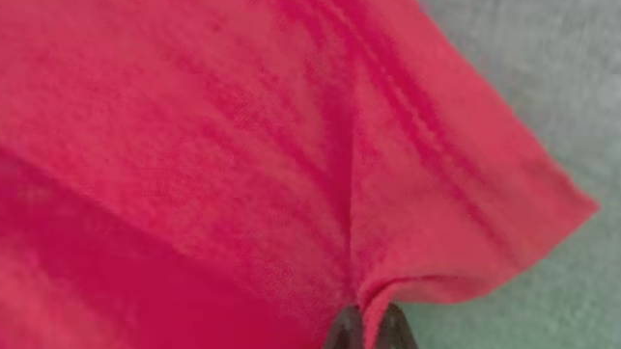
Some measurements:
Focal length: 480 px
From the viewpoint of this photo, pixel column 532, row 102 is ten centimetres away.
Taking depth into account, pixel column 468, row 324 and pixel column 524, row 46 are six centimetres apart.
From the viewpoint of this photo, pixel column 588, row 27 is ten centimetres away.
By my estimate, pixel column 523, row 52 is ten centimetres from the camera.
A straight line from pixel column 463, row 299 to pixel column 532, row 102 would be four centimetres long.
In this image, the depth of pixel column 572, row 191 is roughly nine centimetres.
Pixel column 463, row 299 is at a depth of nine centimetres.
